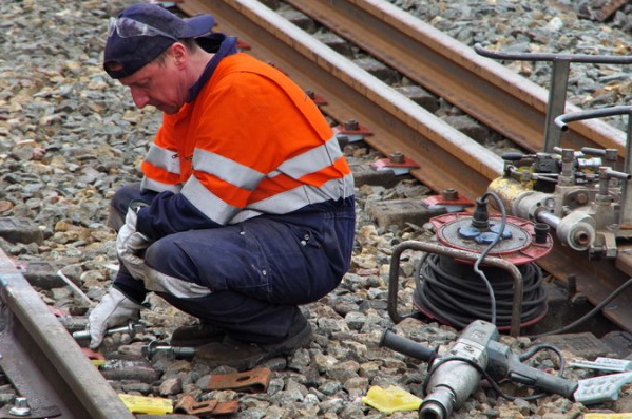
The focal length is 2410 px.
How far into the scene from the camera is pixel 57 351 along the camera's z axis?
796cm

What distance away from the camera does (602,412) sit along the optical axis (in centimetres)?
806

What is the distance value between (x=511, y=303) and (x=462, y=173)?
2.62 meters

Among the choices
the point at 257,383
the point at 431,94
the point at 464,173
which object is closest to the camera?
the point at 257,383

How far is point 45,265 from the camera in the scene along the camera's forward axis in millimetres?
9957

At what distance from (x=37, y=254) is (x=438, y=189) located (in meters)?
2.34

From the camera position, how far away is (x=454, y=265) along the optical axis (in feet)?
31.0

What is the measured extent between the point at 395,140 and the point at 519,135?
0.75 meters

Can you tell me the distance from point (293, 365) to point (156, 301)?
54.3 inches

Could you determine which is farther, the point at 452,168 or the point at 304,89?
the point at 304,89

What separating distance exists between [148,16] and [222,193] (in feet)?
2.22

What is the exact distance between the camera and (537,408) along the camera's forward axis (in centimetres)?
817

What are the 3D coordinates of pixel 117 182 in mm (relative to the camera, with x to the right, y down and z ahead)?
(-981, -136, 11909)

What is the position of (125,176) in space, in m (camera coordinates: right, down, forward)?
(-0.95, -0.16, 12.03)

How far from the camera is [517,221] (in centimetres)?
985

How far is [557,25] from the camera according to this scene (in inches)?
594

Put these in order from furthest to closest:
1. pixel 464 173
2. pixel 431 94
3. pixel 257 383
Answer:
1. pixel 431 94
2. pixel 464 173
3. pixel 257 383

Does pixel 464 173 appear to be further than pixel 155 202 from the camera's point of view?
Yes

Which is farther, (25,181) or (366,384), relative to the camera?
(25,181)

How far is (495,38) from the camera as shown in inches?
577

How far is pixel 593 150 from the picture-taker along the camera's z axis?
10.2 meters

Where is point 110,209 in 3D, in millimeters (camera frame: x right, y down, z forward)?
(-861, 0, 10076)

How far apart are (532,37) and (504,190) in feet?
14.3
